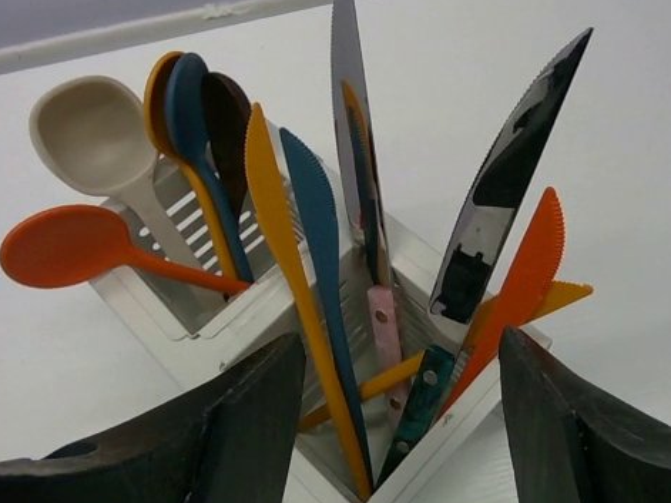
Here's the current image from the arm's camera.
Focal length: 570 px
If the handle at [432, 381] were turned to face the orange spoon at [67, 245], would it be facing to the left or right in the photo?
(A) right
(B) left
B
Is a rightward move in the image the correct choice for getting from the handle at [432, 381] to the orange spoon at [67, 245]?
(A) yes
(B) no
B
